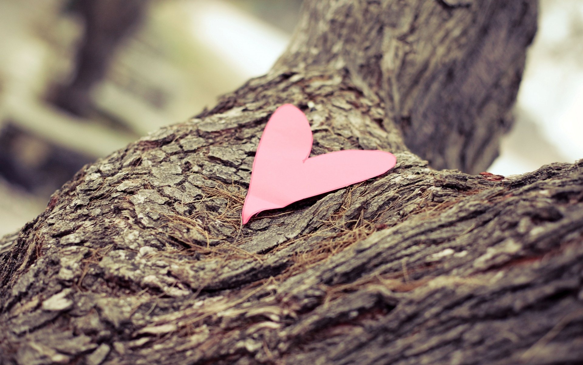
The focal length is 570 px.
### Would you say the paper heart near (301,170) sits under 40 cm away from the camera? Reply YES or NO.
YES

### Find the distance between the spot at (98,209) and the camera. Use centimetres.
24.6 cm

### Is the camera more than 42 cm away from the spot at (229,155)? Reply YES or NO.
NO

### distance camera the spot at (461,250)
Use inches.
8.1 in

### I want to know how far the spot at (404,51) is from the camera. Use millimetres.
360 mm

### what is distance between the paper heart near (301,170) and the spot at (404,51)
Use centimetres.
13.5 cm

